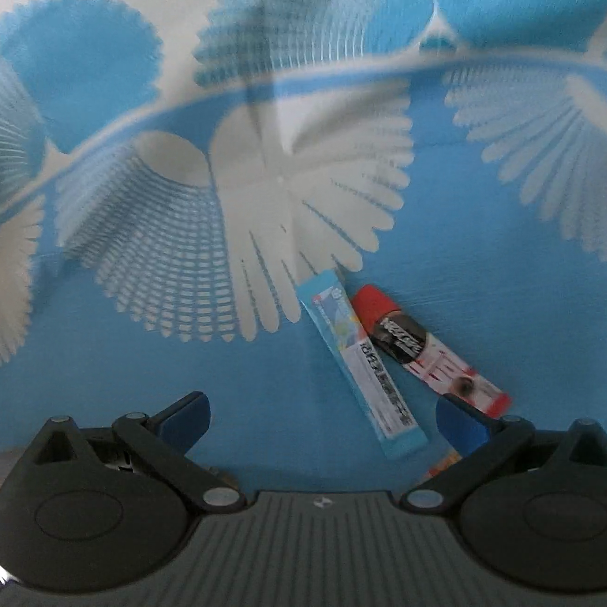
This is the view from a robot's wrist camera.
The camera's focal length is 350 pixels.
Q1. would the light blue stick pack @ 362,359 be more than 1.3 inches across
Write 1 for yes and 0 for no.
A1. 0

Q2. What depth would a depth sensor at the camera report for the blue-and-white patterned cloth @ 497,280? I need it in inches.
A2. About 6.6 inches

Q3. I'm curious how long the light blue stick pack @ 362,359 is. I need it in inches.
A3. About 4.2 inches

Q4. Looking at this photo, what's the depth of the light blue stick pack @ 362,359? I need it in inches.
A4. About 6.9 inches

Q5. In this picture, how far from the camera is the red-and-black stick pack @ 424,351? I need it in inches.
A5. About 6.7 inches

